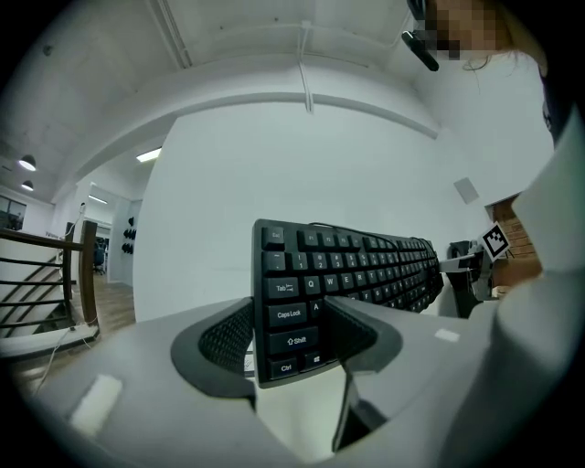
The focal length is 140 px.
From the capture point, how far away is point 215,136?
0.671m

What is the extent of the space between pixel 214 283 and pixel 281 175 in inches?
22.86

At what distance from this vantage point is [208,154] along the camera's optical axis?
64.8 centimetres

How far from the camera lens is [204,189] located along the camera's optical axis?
0.611 metres

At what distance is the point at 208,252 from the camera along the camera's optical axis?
0.561m

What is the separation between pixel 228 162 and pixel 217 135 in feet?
0.817

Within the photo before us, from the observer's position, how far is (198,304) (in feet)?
1.701

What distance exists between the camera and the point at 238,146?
657mm

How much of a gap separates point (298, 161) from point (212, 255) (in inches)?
23.90

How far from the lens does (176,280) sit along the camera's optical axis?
533 millimetres

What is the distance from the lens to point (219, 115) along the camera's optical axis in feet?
2.315

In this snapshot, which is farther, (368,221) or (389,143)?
(389,143)

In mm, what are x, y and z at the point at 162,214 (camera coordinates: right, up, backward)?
(-691, 97, -585)

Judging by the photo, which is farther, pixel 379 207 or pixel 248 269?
pixel 379 207

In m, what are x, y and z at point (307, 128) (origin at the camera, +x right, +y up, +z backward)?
(0.103, 0.608, -0.692)

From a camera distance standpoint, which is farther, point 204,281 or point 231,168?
point 231,168

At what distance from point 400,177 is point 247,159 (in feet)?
2.895

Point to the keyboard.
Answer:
(348,265)
